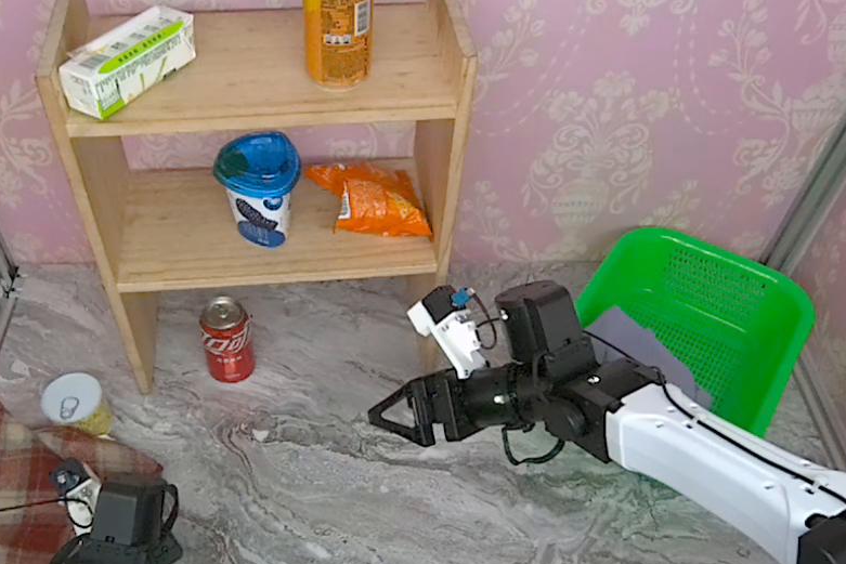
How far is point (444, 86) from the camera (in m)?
0.795
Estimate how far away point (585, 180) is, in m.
1.133
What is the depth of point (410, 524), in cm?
96.3
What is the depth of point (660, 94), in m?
1.031
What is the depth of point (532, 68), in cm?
99.9
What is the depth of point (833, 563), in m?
0.460
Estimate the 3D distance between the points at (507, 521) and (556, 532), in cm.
5.8
